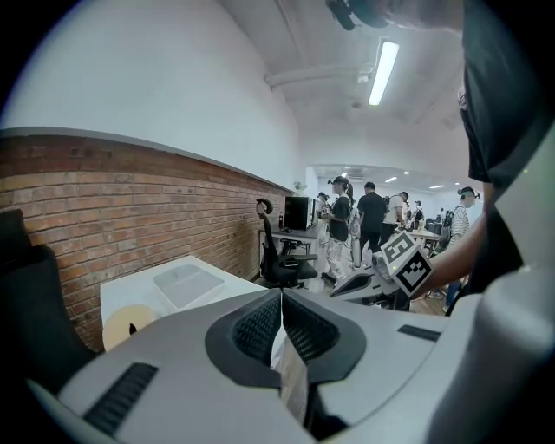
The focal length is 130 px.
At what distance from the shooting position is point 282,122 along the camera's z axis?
191.2 centimetres

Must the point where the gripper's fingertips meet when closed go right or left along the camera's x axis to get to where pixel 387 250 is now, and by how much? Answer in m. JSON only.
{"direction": "right", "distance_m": 0.197}

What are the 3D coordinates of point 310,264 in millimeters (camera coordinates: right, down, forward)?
(387, 509, 1549)

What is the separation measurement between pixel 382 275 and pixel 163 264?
3.280 ft

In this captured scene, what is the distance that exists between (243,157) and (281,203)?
59.71 inches

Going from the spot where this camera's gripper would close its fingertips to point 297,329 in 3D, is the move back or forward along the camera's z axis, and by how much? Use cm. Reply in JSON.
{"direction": "back", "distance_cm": 2.9}

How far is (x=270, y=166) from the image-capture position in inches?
66.97

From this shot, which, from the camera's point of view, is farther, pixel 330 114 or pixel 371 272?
pixel 330 114

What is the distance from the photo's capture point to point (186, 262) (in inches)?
28.05

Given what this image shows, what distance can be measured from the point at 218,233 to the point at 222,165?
60.9 centimetres

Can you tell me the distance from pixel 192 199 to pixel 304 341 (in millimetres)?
1055

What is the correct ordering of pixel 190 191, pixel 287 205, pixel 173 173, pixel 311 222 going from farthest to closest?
1. pixel 311 222
2. pixel 287 205
3. pixel 190 191
4. pixel 173 173

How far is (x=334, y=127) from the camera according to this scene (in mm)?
2537

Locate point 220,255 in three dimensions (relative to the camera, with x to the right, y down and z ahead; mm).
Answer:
(-555, 314, 1181)

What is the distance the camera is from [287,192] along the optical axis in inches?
113.36

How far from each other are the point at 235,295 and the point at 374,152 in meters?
3.488

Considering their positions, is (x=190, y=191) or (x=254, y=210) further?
(x=254, y=210)

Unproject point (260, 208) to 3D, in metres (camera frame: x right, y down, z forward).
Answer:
(-0.182, -0.145, 1.315)

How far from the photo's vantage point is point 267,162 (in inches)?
63.86

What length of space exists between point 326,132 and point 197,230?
129.39 inches

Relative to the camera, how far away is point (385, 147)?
2202 mm

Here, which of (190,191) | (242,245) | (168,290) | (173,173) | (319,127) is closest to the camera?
(168,290)

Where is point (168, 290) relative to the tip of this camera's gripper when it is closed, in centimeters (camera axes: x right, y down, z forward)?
(-38.0, 17.8, 22.7)

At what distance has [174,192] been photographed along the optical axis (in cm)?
72.6

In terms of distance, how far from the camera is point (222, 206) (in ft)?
3.818

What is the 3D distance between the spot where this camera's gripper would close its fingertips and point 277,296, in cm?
1.7

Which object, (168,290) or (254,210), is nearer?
(168,290)
